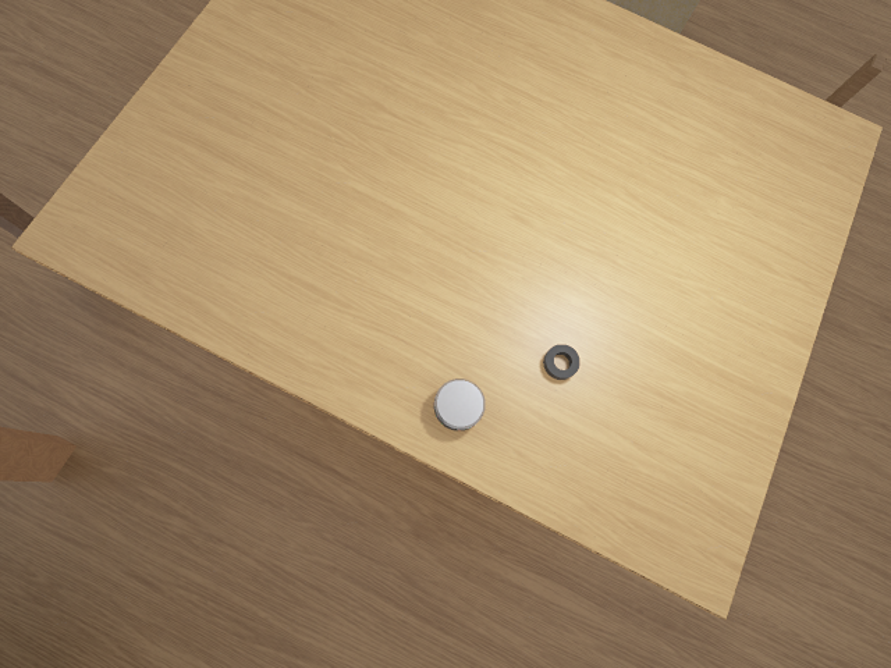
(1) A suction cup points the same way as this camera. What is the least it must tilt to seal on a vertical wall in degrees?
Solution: 74
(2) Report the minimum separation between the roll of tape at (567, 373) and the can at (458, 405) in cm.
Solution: 12
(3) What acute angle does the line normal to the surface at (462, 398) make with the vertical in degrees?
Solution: 0
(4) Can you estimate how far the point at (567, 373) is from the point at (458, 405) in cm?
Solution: 20
